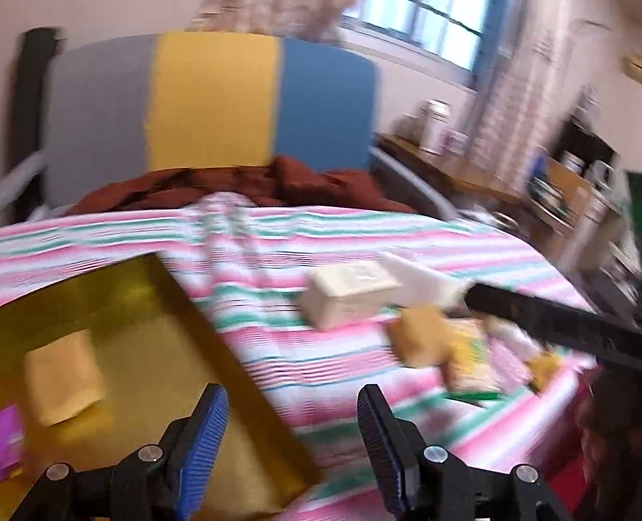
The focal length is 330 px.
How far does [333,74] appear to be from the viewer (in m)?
0.964

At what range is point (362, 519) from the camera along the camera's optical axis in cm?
17.8

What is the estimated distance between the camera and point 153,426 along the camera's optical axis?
0.203 metres

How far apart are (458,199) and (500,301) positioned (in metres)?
1.108

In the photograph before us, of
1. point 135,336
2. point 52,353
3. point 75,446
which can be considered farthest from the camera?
point 135,336

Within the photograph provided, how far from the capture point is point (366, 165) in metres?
1.129

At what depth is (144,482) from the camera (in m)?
0.054

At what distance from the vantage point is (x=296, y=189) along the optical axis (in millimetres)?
750

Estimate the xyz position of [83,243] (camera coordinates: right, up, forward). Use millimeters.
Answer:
(-323, 35, 363)

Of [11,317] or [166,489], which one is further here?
[11,317]

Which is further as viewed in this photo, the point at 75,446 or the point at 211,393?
the point at 75,446

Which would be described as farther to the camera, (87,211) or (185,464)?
(87,211)

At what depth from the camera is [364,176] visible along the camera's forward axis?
2.160 ft

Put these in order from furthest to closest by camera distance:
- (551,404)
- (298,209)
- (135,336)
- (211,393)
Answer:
1. (298,209)
2. (551,404)
3. (135,336)
4. (211,393)

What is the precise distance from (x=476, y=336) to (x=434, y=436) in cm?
13.2

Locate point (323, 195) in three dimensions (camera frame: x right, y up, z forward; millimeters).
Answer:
(6, 138, 679)

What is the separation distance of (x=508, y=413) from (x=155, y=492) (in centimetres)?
36.4

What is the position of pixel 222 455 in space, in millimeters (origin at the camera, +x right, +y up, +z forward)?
(-71, -141, 199)

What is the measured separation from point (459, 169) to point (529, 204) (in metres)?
0.732

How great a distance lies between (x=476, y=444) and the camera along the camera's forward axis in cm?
25.2

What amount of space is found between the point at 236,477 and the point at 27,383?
0.700ft

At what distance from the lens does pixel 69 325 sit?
252 millimetres

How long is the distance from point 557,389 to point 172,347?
1.595 feet
